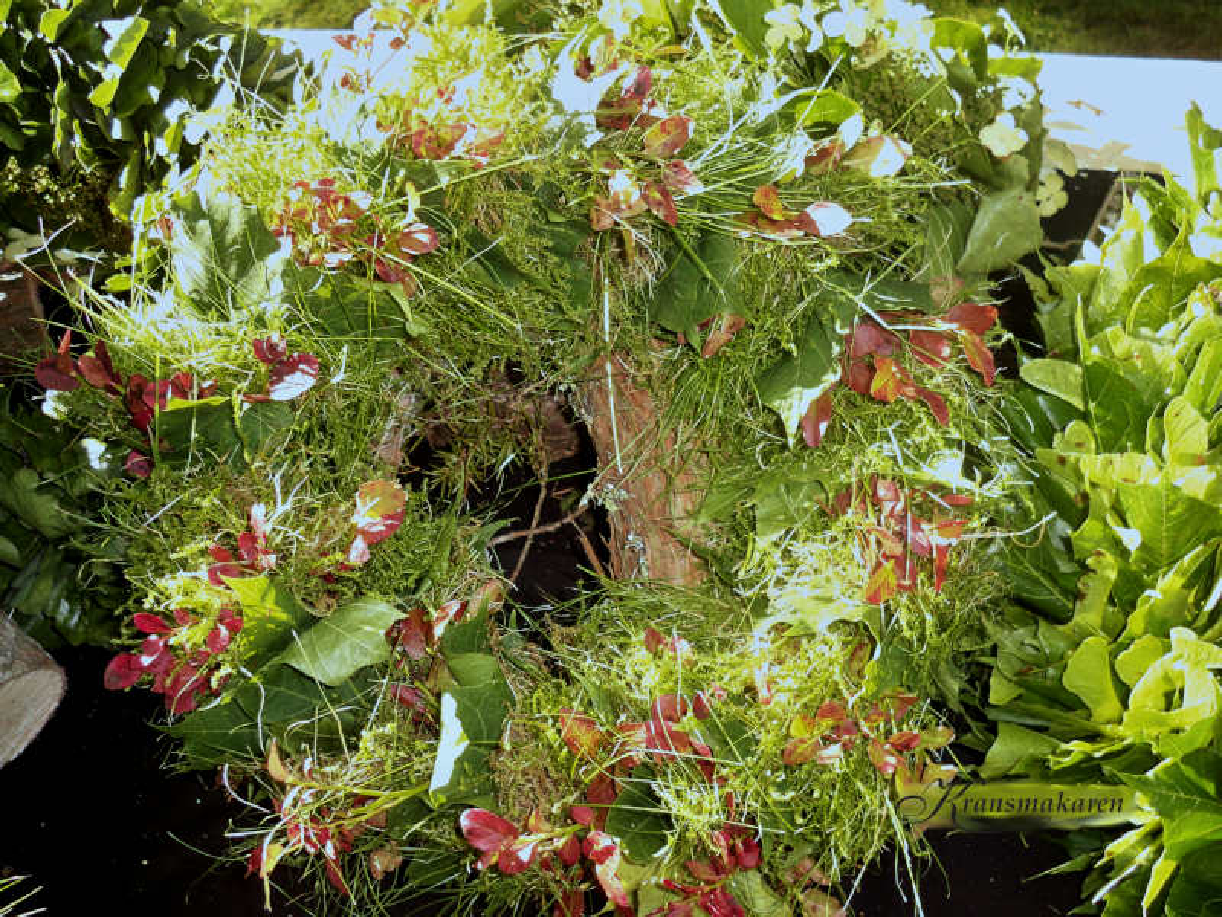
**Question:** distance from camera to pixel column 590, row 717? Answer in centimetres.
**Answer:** 85.7 cm

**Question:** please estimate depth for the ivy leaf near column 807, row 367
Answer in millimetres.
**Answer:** 869 mm

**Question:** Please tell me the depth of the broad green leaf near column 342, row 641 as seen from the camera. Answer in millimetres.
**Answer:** 818 mm

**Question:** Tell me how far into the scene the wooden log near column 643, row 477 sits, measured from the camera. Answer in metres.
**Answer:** 0.939 m

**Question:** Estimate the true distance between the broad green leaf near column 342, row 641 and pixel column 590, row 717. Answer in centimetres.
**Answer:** 13.8 cm

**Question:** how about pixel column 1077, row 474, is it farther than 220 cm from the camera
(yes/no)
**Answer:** no

